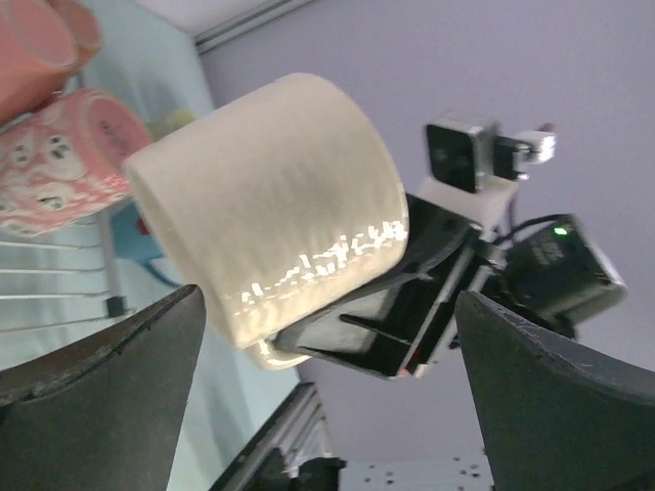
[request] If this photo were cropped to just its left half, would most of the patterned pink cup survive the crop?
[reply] yes
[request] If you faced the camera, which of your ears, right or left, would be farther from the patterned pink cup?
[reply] left
